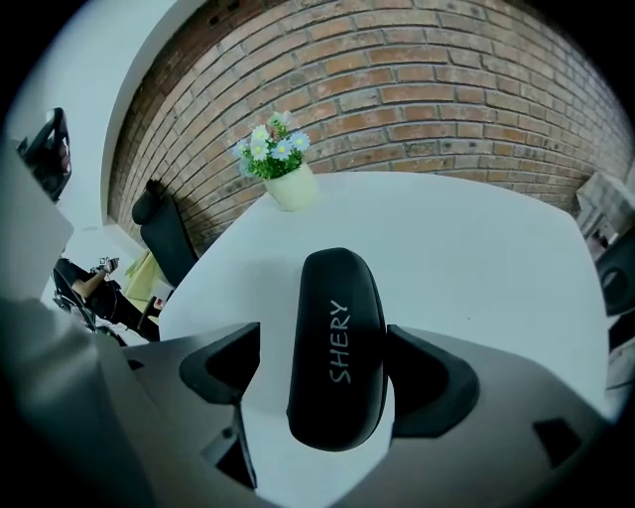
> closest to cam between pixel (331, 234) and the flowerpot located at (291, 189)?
Pixel (331, 234).
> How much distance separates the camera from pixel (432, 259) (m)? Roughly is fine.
0.16 metres.
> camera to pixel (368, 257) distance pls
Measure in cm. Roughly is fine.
19 centimetres.
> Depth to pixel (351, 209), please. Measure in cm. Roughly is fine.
26 centimetres.
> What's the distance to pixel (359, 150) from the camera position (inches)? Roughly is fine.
17 inches.
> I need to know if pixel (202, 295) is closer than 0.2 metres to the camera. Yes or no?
No.
